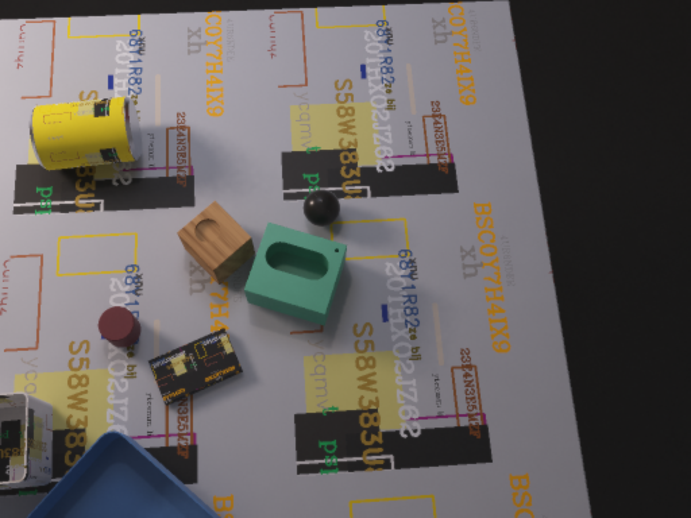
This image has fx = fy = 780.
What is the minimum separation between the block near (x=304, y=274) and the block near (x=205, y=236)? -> About 0.01 metres
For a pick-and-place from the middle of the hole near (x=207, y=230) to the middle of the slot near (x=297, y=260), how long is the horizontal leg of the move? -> About 0.10 metres
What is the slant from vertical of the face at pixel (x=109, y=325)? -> About 90°
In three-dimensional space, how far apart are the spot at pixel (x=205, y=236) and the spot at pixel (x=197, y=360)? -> About 0.14 metres
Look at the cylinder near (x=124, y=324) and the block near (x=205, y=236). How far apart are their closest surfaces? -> About 0.09 metres
